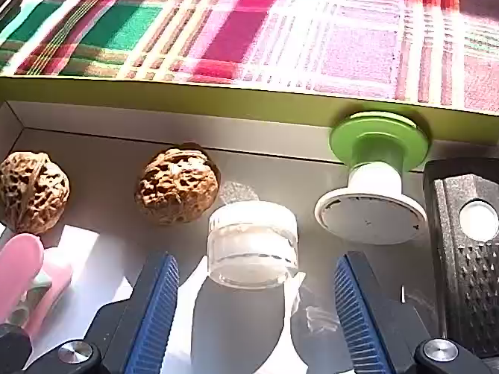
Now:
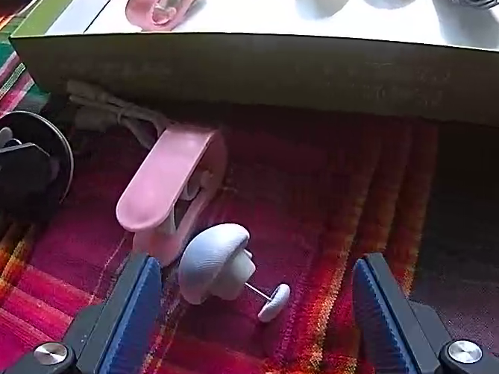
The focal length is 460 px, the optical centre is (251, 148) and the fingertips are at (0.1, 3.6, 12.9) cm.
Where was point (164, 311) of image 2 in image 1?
out of view
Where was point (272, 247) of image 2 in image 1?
out of view
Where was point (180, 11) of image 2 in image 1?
[31, 326]
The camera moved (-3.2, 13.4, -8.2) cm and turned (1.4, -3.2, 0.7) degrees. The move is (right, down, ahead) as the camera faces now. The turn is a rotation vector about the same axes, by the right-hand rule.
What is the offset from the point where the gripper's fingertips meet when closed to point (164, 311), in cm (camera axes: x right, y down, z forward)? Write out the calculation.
Match in image 1: out of view, so can't triangulate
Estimated depth ≈ 13.4 cm
Right of the camera ≈ -2.7 cm
Down from the camera ≈ 5.0 cm
From the fingertips = (right, down, depth) - fingertips = (-2.7, 5.0, 13.4) - (0.1, 3.6, 12.9) = (-2.8, 1.4, 0.5) cm
Between the fingers? maybe
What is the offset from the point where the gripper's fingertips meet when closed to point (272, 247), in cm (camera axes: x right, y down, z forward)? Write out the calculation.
Match in image 1: out of view, so can't triangulate
Estimated depth ≈ 14.2 cm
Right of the camera = (x - centre x) × depth / focal length = (272 - 251) × 14.2 / 460 = 0.6 cm
Down from the camera = (y - centre y) × depth / focal length = (247 - 148) × 14.2 / 460 = 3.1 cm
From the fingertips = (right, down, depth) - fingertips = (0.6, 3.1, 14.2) - (0.1, 3.6, 12.9) = (0.5, -0.5, 1.3) cm
Between the fingers? maybe
